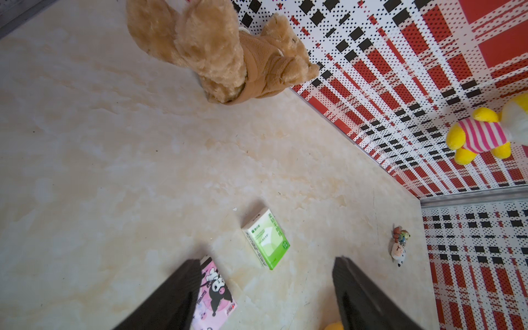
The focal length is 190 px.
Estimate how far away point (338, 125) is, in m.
0.61
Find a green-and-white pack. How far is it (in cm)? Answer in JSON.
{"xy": [264, 235], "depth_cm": 29.3}
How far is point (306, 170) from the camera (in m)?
0.43
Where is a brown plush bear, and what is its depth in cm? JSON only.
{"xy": [244, 65], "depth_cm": 26.3}
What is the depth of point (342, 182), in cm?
50.2
